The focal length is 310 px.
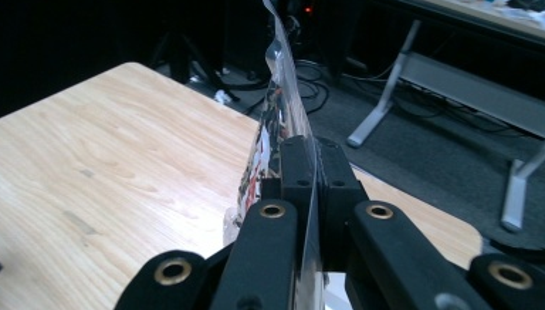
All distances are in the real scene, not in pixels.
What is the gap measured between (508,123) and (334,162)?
1622 mm

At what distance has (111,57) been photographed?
1310mm

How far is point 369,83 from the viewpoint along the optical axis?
184.2 cm

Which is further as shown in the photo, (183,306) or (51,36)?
(51,36)

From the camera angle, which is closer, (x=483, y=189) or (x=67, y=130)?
(x=67, y=130)

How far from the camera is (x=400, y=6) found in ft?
3.069

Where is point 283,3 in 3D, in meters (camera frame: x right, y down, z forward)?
(0.060, -0.833, 1.682)

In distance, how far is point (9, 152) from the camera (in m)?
0.506

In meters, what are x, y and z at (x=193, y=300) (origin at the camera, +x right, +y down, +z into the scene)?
(-0.013, 0.024, 0.052)

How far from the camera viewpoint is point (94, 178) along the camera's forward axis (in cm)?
48.4

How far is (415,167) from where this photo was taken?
139.3 cm

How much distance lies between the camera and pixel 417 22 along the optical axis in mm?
1290

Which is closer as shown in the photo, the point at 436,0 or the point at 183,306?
the point at 183,306

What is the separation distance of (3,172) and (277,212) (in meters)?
0.578

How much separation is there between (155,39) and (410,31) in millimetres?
1188

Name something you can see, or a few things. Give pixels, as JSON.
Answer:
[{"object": "plastic film", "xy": [288, 100]}]

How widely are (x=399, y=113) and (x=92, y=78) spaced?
148.0cm

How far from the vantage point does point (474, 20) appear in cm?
83.9
